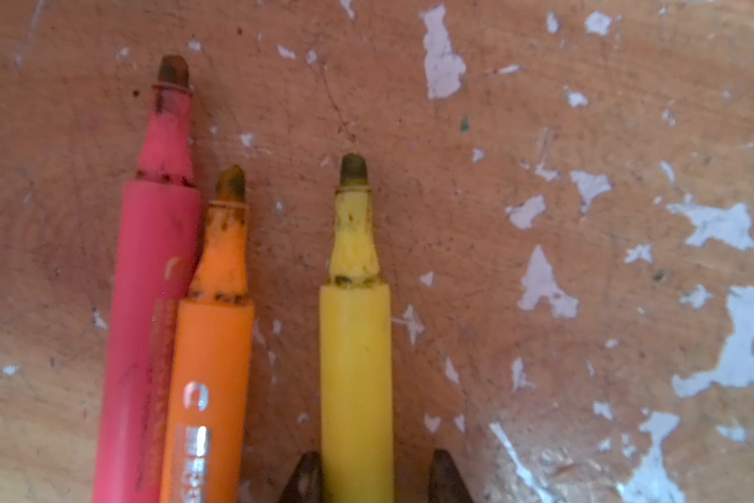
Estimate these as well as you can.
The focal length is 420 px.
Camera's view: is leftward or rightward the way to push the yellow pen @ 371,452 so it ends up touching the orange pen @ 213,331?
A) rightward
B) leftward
B)
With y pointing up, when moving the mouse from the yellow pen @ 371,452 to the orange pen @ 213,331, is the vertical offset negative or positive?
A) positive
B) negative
A)
